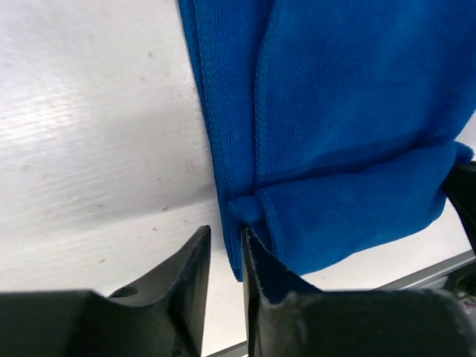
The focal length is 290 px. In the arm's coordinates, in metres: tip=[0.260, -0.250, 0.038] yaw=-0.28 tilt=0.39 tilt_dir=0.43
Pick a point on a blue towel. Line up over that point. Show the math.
Blue towel: at (338, 102)
Spot straight below the gripper: (219, 211)
Offset right in the picture ≈ 0.061 m
Offset up in the picture ≈ 0.056 m
Picture right, in the arm's axes = (cos(yaw), sin(yaw)) = (cos(-0.28), sin(-0.28)) = (0.961, -0.276)
Picture up, in the arm's axes = (-sin(yaw), cos(yaw)) = (0.276, 0.961)
Move = offset right * picture right + offset up * picture up = 0.061 * (0.961, -0.276) + 0.056 * (0.276, 0.961) = (0.074, 0.037) m
New position = tip + move = (0.260, -0.250) + (0.074, 0.037) = (0.334, -0.213) m
Length of the move = sqrt(0.074^2 + 0.037^2) = 0.083 m
Lined up already (within 0.02 m)? 0.083 >= 0.02, so no
